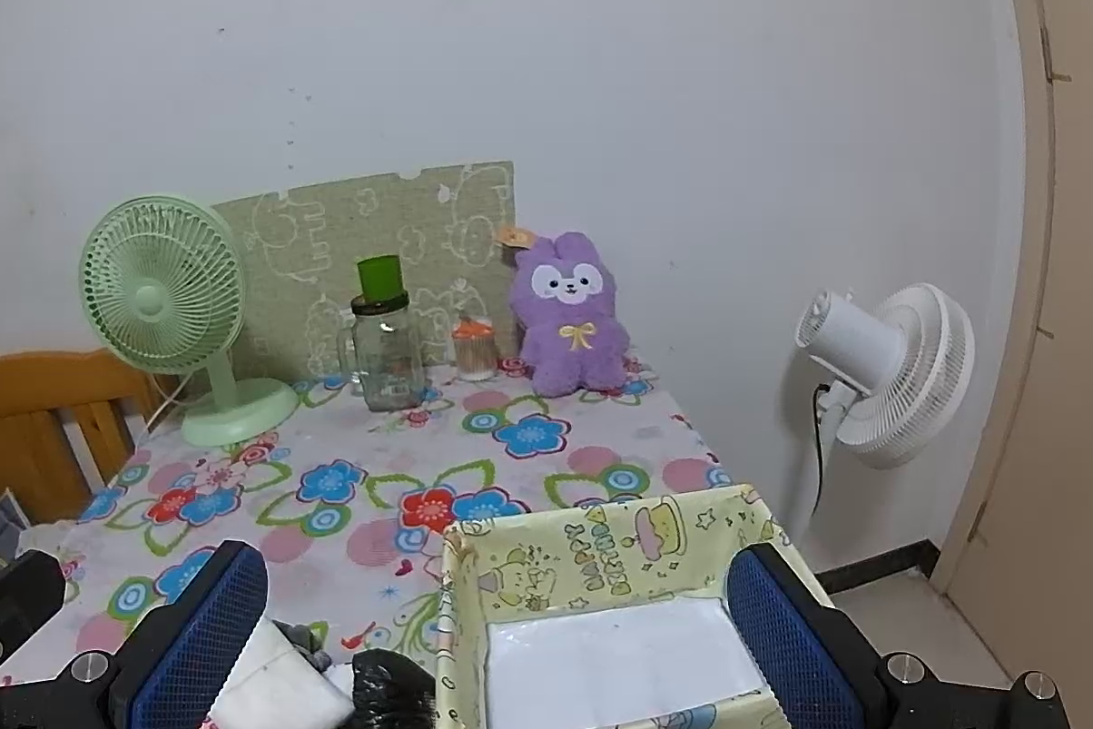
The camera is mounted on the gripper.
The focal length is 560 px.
- Across the image, toward the green desk fan @ x=160, y=263, which way does the purple plush animal @ x=563, y=296 need to go? Left or right?
= left
- Which way does the green desk fan @ x=160, y=263 need to move relative to the camera to reach the yellow cartoon-print fabric box @ x=578, y=558, farther or closer?
= closer
- Left or right: which way does the green desk fan @ x=160, y=263 travel to reach the yellow cartoon-print fabric box @ x=578, y=558 in this shot?
= right
- Is the purple plush animal @ x=563, y=296 thinner than 2 in in width?
= No.
- Vertical direction only, in the image: which way is the purple plush animal @ x=563, y=296 from the yellow cartoon-print fabric box @ x=578, y=558, up or down?
= up
- If the yellow cartoon-print fabric box @ x=578, y=558 is the reference, is the purple plush animal @ x=563, y=296 closer to the camera or farther away?
= farther
